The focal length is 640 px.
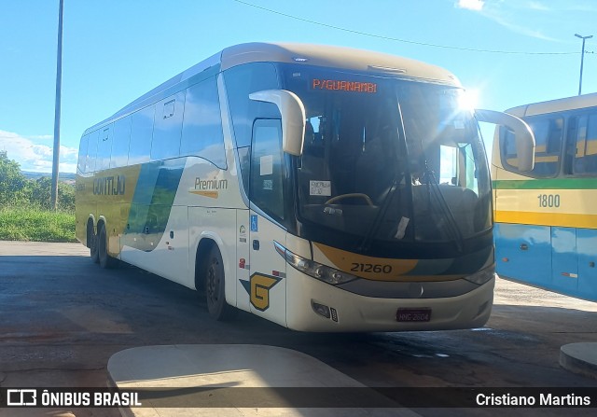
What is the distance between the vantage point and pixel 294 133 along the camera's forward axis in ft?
20.1

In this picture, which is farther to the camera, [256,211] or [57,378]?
[256,211]

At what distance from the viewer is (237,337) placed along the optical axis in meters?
8.23

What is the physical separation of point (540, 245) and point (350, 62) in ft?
18.4

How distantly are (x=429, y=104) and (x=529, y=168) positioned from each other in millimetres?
1398

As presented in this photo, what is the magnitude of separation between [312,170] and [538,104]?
6524 millimetres

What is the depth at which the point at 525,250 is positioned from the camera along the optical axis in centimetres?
1123

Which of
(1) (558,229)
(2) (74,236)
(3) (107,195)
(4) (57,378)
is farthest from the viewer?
(2) (74,236)

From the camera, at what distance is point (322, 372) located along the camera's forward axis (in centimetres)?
633

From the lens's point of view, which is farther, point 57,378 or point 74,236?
point 74,236

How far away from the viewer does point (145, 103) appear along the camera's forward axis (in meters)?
12.7

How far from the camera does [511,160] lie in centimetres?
1180

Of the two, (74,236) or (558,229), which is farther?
(74,236)

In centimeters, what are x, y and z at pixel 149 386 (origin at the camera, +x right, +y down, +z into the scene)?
(-130, 156, 556)

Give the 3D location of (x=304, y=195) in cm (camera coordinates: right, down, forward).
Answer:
(6, -14, 668)

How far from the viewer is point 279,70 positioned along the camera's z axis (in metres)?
7.07

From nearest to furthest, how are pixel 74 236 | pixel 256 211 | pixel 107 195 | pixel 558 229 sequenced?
pixel 256 211 < pixel 558 229 < pixel 107 195 < pixel 74 236

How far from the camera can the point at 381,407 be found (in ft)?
17.7

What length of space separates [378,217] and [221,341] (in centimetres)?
267

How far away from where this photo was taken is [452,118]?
753cm

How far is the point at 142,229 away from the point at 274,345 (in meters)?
5.22

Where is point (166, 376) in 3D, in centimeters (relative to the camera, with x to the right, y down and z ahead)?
(-123, 157, 594)

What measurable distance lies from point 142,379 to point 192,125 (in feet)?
16.2
